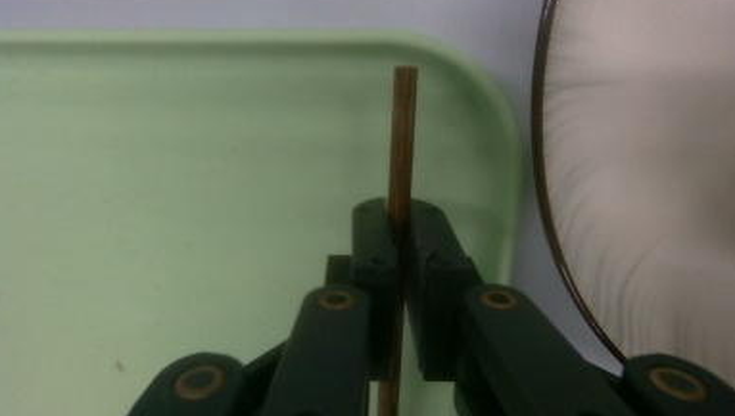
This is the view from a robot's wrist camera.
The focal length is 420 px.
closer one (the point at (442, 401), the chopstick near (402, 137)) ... The chopstick near (402, 137).
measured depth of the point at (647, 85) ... 10.8 centimeters.
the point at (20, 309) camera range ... 15.1 centimeters.
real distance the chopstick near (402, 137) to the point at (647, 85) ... 6.9 centimeters.
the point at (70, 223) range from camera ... 13.7 centimeters.
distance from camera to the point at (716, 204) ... 11.6 centimeters.
